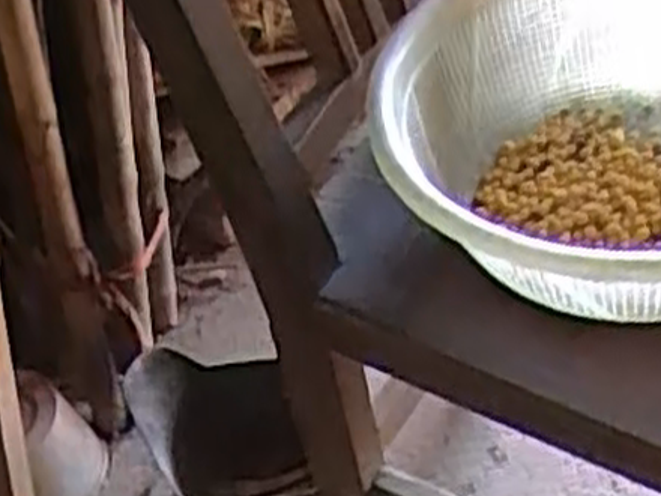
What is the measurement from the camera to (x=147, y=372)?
0.899m

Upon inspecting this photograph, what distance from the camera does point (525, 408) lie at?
0.598 meters

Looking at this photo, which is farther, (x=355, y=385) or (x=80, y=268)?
(x=80, y=268)

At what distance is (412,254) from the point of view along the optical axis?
0.655 m

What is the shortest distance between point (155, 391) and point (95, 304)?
0.409ft

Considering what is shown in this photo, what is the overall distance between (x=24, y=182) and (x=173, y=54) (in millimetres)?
394

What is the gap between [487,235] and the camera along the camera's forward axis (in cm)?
54.8

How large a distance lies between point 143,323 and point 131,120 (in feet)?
0.585

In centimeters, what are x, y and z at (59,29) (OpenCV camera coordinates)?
(-24.3, -19.7, 107.2)

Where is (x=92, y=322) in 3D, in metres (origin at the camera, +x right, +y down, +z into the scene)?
(-0.200, 0.063, 1.009)

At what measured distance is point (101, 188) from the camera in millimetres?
986

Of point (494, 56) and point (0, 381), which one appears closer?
point (494, 56)

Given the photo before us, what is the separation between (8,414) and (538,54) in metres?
0.498

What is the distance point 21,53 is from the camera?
942 mm

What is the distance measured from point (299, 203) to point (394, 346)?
98 millimetres

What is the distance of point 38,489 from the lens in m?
0.996

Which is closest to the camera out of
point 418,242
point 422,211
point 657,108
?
point 422,211

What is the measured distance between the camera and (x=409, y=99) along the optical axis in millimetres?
661

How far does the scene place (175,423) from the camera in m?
0.912

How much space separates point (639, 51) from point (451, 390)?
25.9 centimetres

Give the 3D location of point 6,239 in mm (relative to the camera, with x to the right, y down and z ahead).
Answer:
(-287, -8, 1066)

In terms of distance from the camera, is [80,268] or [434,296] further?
[80,268]

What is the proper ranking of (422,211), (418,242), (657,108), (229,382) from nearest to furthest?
(422,211) < (418,242) < (657,108) < (229,382)
